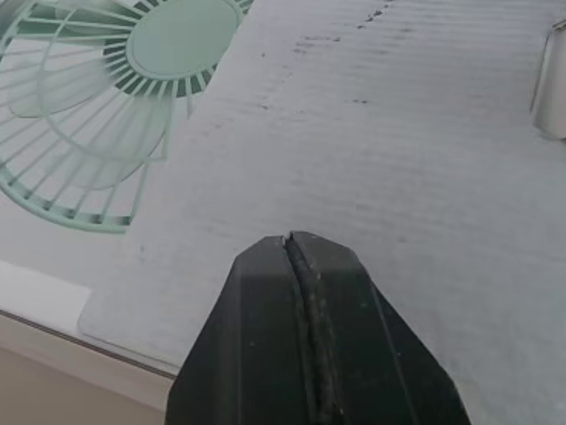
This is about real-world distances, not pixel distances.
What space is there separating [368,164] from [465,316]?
0.109 ft

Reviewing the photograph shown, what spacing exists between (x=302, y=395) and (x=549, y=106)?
74 millimetres

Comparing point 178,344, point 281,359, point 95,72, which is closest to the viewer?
point 281,359

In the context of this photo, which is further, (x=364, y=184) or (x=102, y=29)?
(x=102, y=29)

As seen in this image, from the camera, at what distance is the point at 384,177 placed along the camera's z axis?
0.360 feet

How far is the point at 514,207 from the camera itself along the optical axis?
0.332 ft

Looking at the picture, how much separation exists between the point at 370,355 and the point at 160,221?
59mm

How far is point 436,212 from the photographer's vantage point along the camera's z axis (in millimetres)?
104

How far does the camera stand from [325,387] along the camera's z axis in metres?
0.064

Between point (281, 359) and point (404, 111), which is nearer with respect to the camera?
point (281, 359)

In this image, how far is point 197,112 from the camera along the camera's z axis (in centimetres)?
12.9

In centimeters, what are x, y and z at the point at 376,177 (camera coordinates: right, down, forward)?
(1.7, -0.6, 11.0)

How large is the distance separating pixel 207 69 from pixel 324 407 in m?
0.092

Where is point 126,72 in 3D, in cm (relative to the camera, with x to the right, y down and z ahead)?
(-3.6, -3.3, 14.2)

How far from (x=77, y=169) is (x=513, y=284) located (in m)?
0.089

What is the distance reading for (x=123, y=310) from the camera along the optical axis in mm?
107

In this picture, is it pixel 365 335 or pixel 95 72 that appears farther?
pixel 95 72

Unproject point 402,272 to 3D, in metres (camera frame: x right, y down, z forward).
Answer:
(0.019, 0.010, 0.099)

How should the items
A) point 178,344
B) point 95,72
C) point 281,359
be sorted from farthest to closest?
1. point 95,72
2. point 178,344
3. point 281,359

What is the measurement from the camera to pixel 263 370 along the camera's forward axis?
6.5 cm

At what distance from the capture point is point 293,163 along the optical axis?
0.116 m

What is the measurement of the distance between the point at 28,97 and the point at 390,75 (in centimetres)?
8.7

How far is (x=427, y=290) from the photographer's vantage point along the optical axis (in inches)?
3.80
